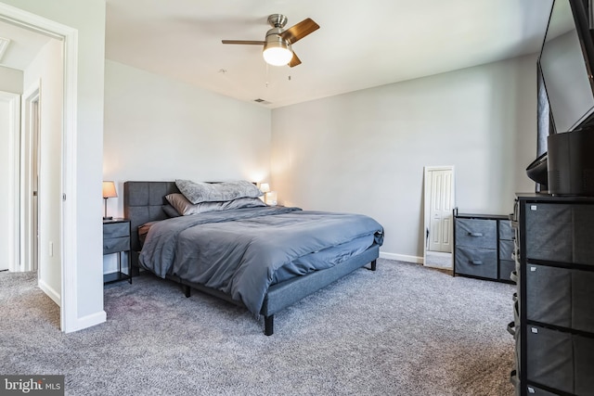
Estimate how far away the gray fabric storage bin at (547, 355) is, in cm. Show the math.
Edges: (551, 329), (551, 387)
Real size ≈ 22.6 cm
Apparent size = 387 − 329 = 58 px
Focal length ≈ 290 px
Distance = focal length × real size / apparent size = 290 × 22.6 / 58 = 113.0 cm
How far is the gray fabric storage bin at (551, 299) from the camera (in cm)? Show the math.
Edges: (548, 266), (548, 323)
Real size ≈ 22.2 cm
Apparent size = 323 − 266 = 57 px
Distance = focal length × real size / apparent size = 290 × 22.2 / 57 = 112.9 cm
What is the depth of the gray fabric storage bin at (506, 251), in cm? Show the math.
Edges: (506, 240), (506, 260)
Real size ≈ 22.5 cm
Apparent size = 260 − 240 = 20 px
Distance = focal length × real size / apparent size = 290 × 22.5 / 20 = 326.2 cm
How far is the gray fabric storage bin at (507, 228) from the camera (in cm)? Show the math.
Edges: (506, 219), (506, 240)
Real size ≈ 22.9 cm
Apparent size = 240 − 219 = 21 px
Distance = focal length × real size / apparent size = 290 × 22.9 / 21 = 316.2 cm
